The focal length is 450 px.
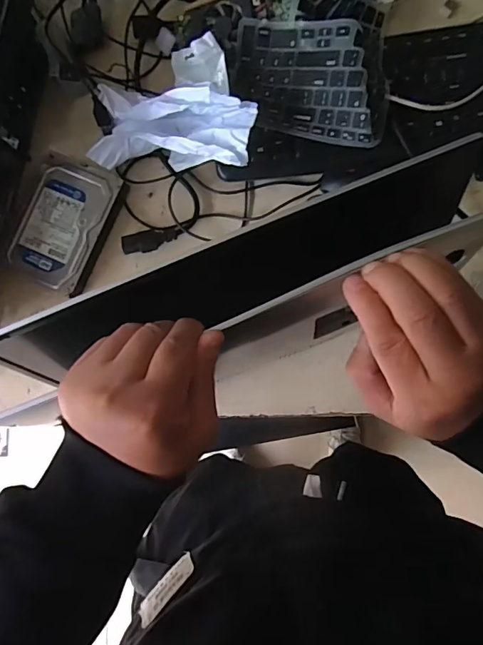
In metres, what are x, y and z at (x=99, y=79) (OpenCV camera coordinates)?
(-0.160, -0.274, 0.513)

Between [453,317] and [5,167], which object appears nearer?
[453,317]

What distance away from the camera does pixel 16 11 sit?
451 millimetres

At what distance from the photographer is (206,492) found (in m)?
0.545

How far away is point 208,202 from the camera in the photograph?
51.1cm

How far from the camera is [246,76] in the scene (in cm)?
48.3

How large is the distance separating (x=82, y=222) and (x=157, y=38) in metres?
0.221

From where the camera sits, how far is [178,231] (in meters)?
0.498

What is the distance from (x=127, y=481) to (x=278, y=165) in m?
0.351

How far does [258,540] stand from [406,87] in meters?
0.448

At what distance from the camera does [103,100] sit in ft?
1.594

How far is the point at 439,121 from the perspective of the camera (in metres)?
0.455

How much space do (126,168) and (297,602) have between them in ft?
1.473

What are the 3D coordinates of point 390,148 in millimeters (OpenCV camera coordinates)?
(149, -174, 454)

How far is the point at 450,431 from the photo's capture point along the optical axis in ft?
0.861

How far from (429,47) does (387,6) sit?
64mm

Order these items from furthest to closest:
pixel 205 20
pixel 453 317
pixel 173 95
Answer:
pixel 205 20, pixel 173 95, pixel 453 317

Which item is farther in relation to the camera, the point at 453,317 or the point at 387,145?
the point at 387,145

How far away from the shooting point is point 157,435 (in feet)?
0.764

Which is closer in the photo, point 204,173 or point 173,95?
point 173,95

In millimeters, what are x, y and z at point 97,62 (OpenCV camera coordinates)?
(-164, -295, 517)

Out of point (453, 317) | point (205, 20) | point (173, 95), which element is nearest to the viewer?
point (453, 317)

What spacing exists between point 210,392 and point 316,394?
0.254m
